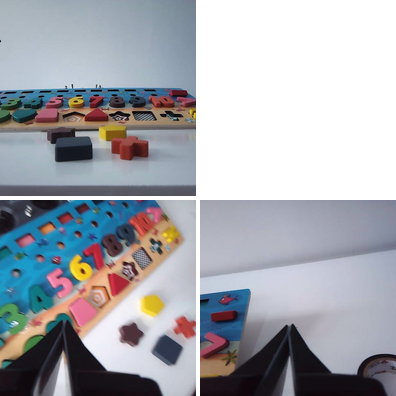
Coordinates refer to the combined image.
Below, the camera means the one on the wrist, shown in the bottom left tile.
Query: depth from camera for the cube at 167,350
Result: approx. 259mm
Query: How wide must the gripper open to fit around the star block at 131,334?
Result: approx. 32mm
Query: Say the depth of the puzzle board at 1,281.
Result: approx. 234mm
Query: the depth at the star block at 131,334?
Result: approx. 263mm
